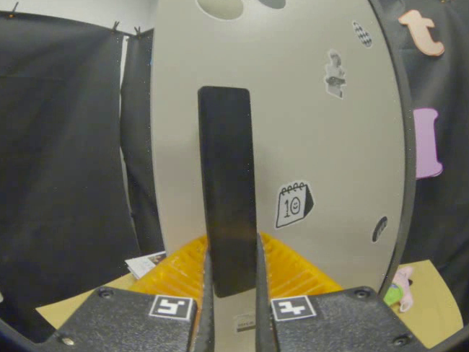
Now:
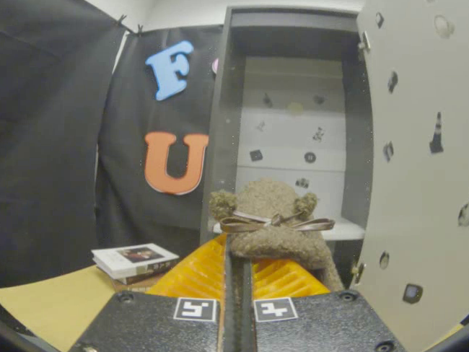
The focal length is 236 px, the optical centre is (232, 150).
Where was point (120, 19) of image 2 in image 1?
[115, 27]
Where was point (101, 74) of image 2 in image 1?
[109, 86]
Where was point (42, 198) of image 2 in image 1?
[79, 209]
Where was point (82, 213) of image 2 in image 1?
[120, 216]
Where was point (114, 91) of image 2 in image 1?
[125, 100]
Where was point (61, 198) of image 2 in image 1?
[97, 206]
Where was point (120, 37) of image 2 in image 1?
[120, 44]
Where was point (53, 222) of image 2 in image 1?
[93, 229]
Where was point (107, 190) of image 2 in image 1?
[139, 192]
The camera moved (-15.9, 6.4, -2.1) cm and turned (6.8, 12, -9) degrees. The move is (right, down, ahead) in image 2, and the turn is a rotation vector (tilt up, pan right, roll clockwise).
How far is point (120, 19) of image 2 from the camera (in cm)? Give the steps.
Match in image 1: (115, 27)
Lens distortion: too large to triangulate
Depth: about 109.1 cm
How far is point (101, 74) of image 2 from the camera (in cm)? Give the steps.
Match in image 1: (109, 86)
Lens distortion: too large to triangulate
Depth: about 103.8 cm
